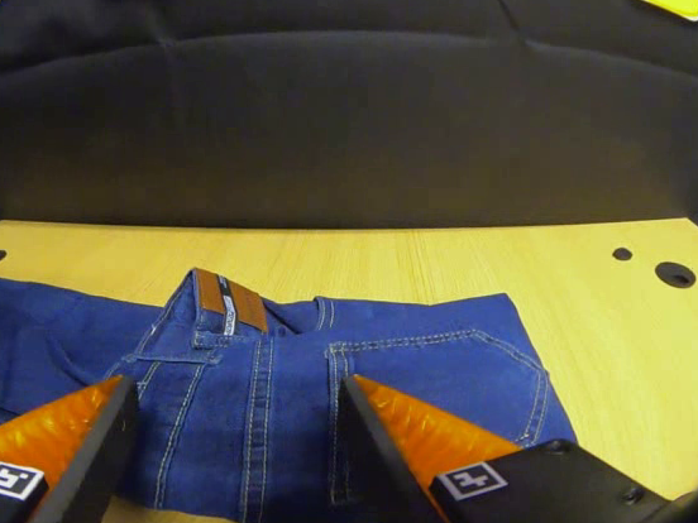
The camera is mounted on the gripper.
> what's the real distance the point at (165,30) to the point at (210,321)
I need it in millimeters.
307 mm
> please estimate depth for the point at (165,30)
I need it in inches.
11.6 in
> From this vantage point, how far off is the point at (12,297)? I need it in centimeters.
29.5 cm
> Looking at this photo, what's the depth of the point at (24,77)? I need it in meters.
0.307 m
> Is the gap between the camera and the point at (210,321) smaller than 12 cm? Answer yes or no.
No
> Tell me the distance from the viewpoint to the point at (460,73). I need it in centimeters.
33.5 cm
